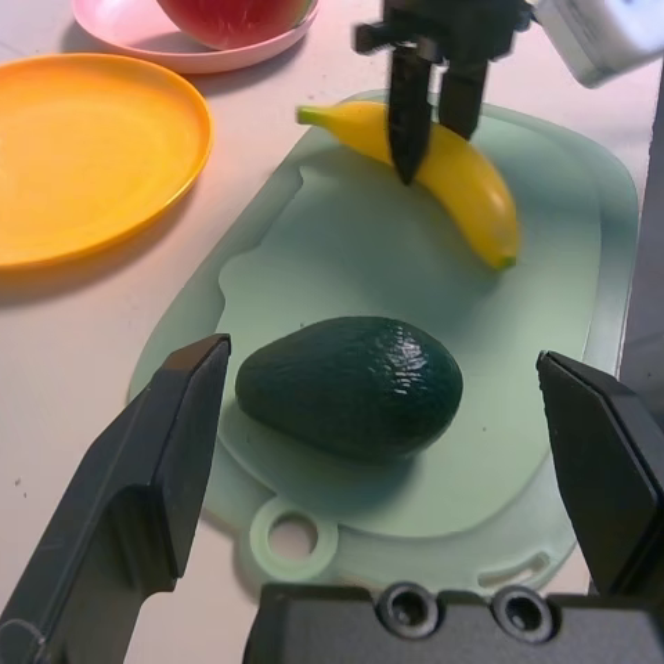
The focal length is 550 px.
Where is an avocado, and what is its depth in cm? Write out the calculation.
Location: (364, 388)
Opposite edges: (259, 350), (451, 417)
Span in pixels = √((451 − 259)² + (417 − 350)²) = 203 px
Physical span ≈ 7.6 cm
Depth = focal length × physical span ÷ span in pixels = 550 × 7.6 ÷ 203 = 20.6 cm
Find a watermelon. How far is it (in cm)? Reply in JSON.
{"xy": [220, 24], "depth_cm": 39.2}
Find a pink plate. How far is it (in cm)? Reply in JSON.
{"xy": [134, 28], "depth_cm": 43.1}
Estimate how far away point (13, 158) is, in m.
0.34
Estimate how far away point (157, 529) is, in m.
0.08
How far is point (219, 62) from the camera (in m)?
0.39
